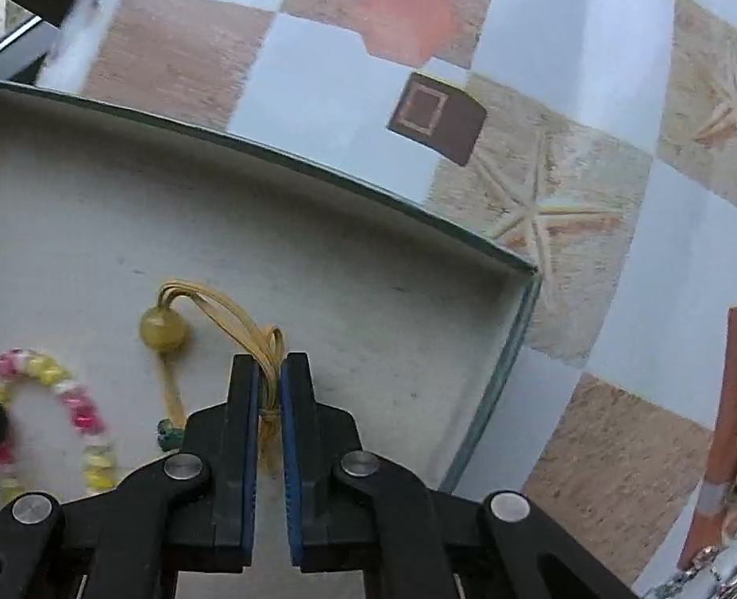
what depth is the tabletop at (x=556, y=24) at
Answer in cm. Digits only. 12.6
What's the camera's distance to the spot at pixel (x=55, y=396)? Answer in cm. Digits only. 14.3
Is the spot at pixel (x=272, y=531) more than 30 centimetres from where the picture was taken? No
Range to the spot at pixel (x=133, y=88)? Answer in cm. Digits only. 14.0
